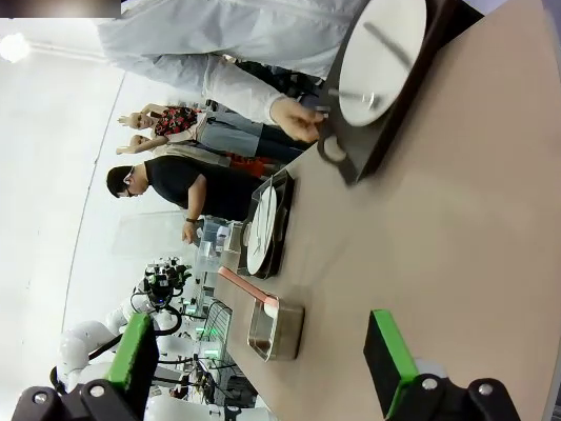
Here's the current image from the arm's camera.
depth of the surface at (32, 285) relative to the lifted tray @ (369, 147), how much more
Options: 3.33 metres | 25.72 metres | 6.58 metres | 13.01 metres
3.33 metres
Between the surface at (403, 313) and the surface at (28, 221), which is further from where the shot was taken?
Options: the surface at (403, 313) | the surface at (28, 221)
the surface at (28, 221)
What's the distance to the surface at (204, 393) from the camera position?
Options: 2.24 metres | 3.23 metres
2.24 metres
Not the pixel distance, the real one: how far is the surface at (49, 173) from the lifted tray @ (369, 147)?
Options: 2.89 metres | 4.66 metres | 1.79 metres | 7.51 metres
4.66 metres
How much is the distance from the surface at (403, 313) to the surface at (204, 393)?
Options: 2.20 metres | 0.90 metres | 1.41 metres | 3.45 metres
2.20 metres
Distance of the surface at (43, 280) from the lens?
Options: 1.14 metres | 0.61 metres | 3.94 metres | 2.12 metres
3.94 metres
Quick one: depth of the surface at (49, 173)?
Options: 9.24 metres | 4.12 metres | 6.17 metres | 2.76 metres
4.12 metres
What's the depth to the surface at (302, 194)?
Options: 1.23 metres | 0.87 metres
0.87 metres
